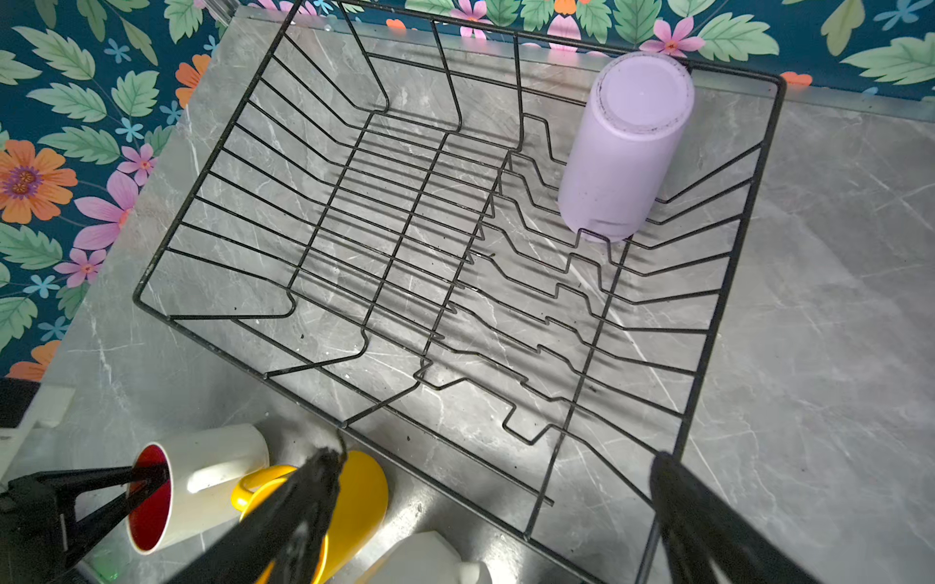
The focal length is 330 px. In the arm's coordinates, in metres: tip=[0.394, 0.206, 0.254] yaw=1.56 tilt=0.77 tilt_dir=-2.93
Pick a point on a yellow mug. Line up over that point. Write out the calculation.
Yellow mug: at (362, 503)
Spot straight below the gripper: (538, 408)
Offset right in the picture ≈ -0.152 m
Offset up in the picture ≈ -0.071 m
Picture right, in the arm's axes = (cos(yaw), sin(yaw)) = (cos(1.56), sin(1.56)) = (0.011, 1.000)
Picture up, in the arm's axes = (-sin(yaw), cos(yaw)) = (-1.000, 0.011)
Move = offset right × picture right + offset up × picture up = -0.152 × (0.011, 1.000) + (-0.071) × (-1.000, 0.011) = (0.069, -0.153) m
New position = tip + move = (0.394, 0.206) + (0.069, -0.153) = (0.463, 0.053) m
Distance to move = √(0.069² + (-0.153)²) = 0.168 m
Already lined up (within 0.02 m)? 0.168 ≥ 0.02, so no
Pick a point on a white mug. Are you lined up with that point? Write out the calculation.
White mug: at (212, 457)
Spot straight below the gripper: (538, 408)
Offset right in the picture ≈ -0.293 m
Offset up in the picture ≈ -0.036 m
Picture right, in the arm's axes = (cos(yaw), sin(yaw)) = (cos(1.56), sin(1.56)) = (0.011, 1.000)
Picture up, in the arm's axes = (-sin(yaw), cos(yaw)) = (-1.000, 0.011)
Move = offset right × picture right + offset up × picture up = -0.293 × (0.011, 1.000) + (-0.036) × (-1.000, 0.011) = (0.033, -0.293) m
New position = tip + move = (0.394, 0.206) + (0.033, -0.293) = (0.427, -0.087) m
Distance to move = √(0.033² + (-0.293)²) = 0.295 m
Lined up (within 0.02 m)? 0.295 ≥ 0.02, so no
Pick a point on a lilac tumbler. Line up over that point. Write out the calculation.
Lilac tumbler: at (641, 100)
Spot straight below the gripper: (538, 408)
Offset right in the picture ≈ 0.080 m
Offset up in the picture ≈ 0.176 m
Picture right, in the arm's axes = (cos(yaw), sin(yaw)) = (cos(1.56), sin(1.56)) = (0.011, 1.000)
Picture up, in the arm's axes = (-sin(yaw), cos(yaw)) = (-1.000, 0.011)
Move = offset right × picture right + offset up × picture up = 0.080 × (0.011, 1.000) + 0.176 × (-1.000, 0.011) = (-0.175, 0.082) m
New position = tip + move = (0.394, 0.206) + (-0.175, 0.082) = (0.219, 0.288) m
Distance to move = √((-0.175)² + 0.082²) = 0.193 m
Already lined up (within 0.02 m)? 0.193 ≥ 0.02, so no
